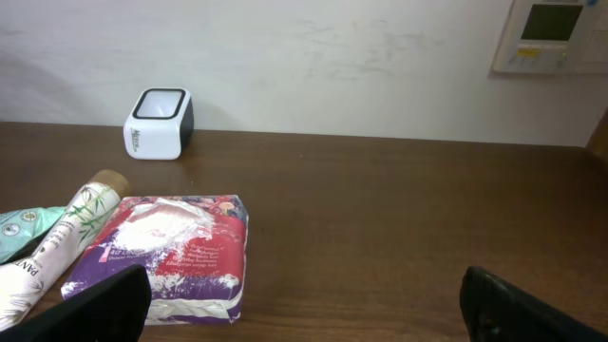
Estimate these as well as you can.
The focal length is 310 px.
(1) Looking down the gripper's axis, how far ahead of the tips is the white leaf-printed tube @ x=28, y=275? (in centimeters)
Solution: 12.4 centimeters
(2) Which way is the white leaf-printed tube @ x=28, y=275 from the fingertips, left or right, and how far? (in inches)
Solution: 9.1 inches left
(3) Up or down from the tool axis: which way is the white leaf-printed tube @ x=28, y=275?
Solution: down
